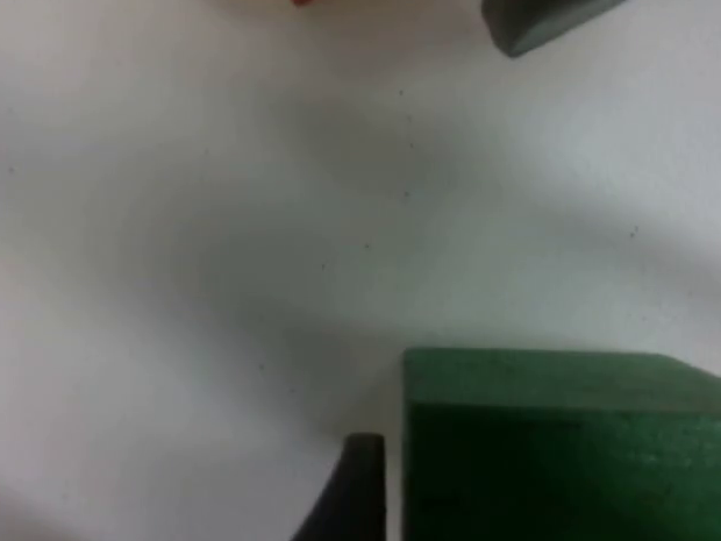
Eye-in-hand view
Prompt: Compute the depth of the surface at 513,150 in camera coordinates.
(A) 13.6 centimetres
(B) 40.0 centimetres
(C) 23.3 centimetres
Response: (A) 13.6 centimetres

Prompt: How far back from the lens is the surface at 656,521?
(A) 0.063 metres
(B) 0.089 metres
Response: (B) 0.089 metres

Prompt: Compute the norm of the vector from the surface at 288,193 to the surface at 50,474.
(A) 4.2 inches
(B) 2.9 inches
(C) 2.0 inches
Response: (B) 2.9 inches

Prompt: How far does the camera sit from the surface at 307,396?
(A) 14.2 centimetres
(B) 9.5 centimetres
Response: (A) 14.2 centimetres

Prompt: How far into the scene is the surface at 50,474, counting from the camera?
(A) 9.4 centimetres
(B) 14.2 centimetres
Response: (B) 14.2 centimetres

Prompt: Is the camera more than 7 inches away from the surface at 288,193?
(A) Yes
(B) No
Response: (B) No

